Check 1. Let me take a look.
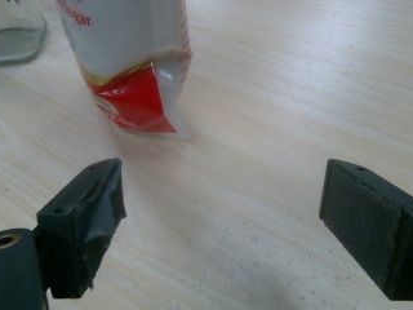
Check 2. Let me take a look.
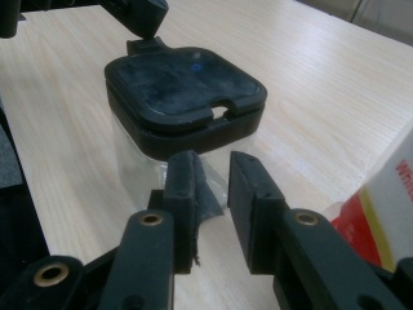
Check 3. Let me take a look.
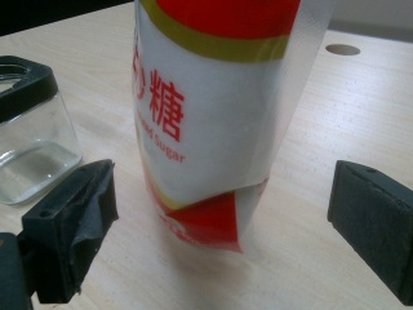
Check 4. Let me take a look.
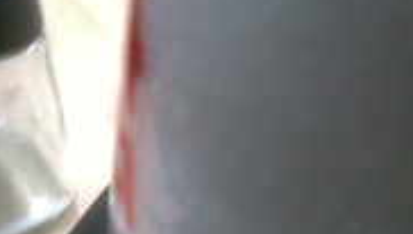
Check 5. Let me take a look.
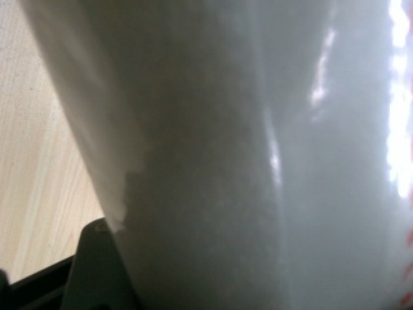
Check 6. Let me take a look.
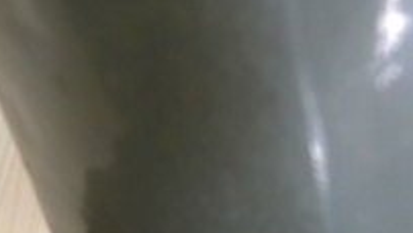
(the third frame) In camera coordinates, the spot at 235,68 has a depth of eight centimetres.
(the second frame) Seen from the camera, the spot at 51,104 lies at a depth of twenty-six centimetres.
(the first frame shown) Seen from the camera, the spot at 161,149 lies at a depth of nineteen centimetres.
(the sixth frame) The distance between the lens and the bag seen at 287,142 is five centimetres.
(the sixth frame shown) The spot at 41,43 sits five centimetres from the camera.
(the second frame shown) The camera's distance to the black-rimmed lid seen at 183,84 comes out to fifteen centimetres.
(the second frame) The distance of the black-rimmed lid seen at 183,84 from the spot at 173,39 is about twenty-nine centimetres.
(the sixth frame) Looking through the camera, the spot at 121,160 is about five centimetres away.
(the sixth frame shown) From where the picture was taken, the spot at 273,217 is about five centimetres away.
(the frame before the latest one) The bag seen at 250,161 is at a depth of five centimetres.
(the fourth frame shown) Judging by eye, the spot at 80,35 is twenty-nine centimetres from the camera.
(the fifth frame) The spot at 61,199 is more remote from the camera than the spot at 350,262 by twenty-one centimetres.
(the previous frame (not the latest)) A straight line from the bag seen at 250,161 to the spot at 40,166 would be twenty-three centimetres long.
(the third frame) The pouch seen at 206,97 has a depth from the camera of nine centimetres.
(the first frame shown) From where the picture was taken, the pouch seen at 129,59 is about thirteen centimetres away.
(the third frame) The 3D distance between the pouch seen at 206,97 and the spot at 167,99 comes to two centimetres.
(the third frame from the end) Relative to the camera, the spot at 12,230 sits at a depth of seventeen centimetres.
